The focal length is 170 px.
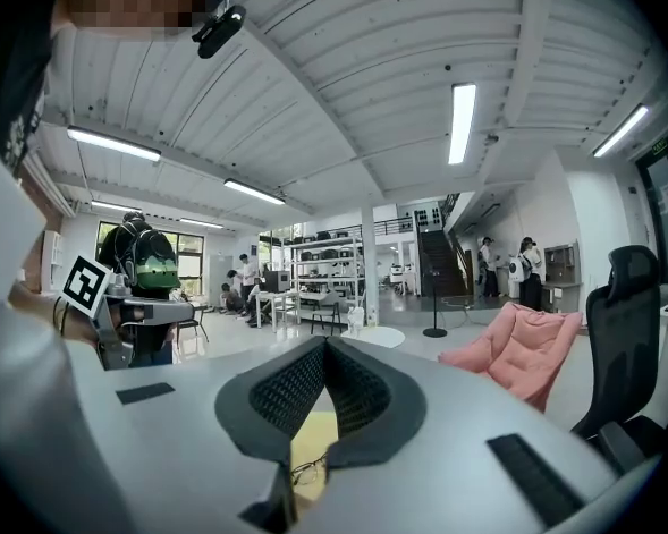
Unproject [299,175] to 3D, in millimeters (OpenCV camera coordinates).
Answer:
(-597, -1629, 2765)

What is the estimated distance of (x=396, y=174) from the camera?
2.796 m

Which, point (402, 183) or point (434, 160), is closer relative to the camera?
point (434, 160)

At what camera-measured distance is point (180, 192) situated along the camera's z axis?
271.4 centimetres

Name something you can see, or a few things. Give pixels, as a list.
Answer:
- eyeglasses (305, 468)

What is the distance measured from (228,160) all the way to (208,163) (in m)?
0.343

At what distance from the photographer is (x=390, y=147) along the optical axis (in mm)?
1891

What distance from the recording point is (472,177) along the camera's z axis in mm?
2566

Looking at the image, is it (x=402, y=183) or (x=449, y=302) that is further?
(x=449, y=302)

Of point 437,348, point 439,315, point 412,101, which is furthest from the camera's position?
point 439,315

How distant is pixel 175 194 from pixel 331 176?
137.26 inches

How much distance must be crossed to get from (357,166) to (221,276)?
5178mm

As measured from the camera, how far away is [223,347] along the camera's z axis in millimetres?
2447

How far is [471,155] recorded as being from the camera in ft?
6.633

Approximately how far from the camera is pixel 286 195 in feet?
11.618

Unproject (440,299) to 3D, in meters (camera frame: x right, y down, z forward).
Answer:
(2.698, 0.862, 3.998)

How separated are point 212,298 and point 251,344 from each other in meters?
3.406

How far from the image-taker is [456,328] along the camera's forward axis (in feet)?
8.693
